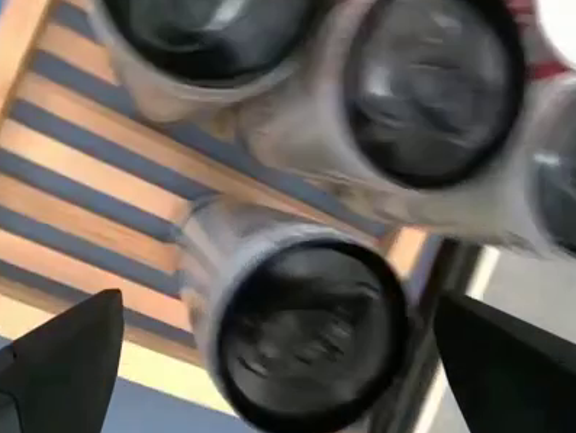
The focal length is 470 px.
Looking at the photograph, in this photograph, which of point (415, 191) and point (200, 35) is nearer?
point (200, 35)

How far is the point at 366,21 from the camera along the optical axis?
0.117 meters

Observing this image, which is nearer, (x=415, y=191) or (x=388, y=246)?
(x=415, y=191)

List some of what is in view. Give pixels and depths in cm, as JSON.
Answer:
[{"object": "tall dark-topped can", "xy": [305, 333], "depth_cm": 11.8}]

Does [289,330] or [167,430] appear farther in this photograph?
[167,430]

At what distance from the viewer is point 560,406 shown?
0.073 m

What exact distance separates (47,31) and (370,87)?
0.180m

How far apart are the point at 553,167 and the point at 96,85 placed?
200mm

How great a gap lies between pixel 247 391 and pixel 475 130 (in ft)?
0.293

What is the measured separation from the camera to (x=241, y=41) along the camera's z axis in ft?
0.351

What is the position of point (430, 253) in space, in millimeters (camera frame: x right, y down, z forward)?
(88, 23, 305)

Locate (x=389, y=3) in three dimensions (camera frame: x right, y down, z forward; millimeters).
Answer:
(24, -51, 118)

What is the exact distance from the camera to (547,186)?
14.0 cm

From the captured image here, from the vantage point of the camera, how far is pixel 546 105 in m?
0.141

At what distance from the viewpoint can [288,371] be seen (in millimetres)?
118

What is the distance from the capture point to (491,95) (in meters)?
0.130

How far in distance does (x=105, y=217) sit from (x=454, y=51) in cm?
18.2

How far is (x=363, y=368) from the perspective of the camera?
0.123m
